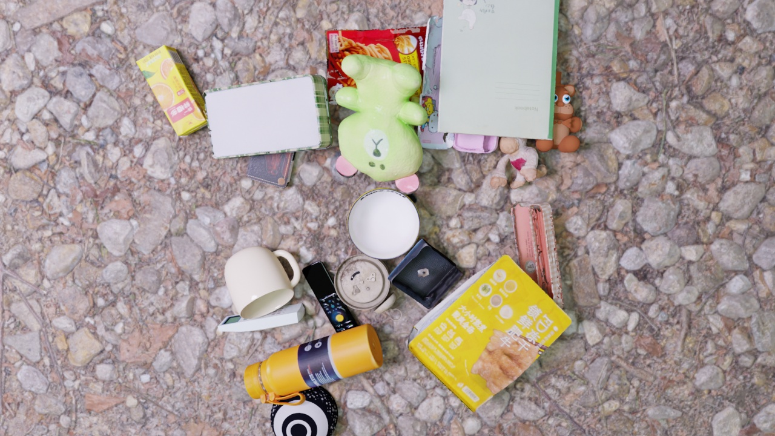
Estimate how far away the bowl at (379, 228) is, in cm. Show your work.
Endpoints: (347, 223), (420, 223)
Physical span ≈ 12.0 cm
Apparent span = 420 - 347 = 73 px
Focal length ≈ 560 px
Depth = focal length * physical span / apparent span = 560 * 12.0 / 73 = 92.1 cm
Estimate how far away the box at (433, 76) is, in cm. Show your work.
Endpoints: (429, 19), (491, 152)
Physical span ≈ 23.4 cm
Apparent span = sqrt((491 - 429)^2 + (152 - 19)^2) = 147 px
Depth = focal length * physical span / apparent span = 560 * 23.4 / 147 = 89.1 cm
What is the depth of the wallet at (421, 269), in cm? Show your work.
Endpoints: (443, 254), (408, 295)
Physical span ≈ 9.0 cm
Apparent span = sqrt((443 - 408)^2 + (295 - 254)^2) = 54 px
Depth = focal length * physical span / apparent span = 560 * 9.0 / 54 = 93.3 cm
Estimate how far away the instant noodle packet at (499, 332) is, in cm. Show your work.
Endpoints: (536, 283), (439, 380)
Physical span ≈ 22.6 cm
Apparent span = sqrt((536 - 439)^2 + (380 - 283)^2) = 137 px
Depth = focal length * physical span / apparent span = 560 * 22.6 / 137 = 92.4 cm
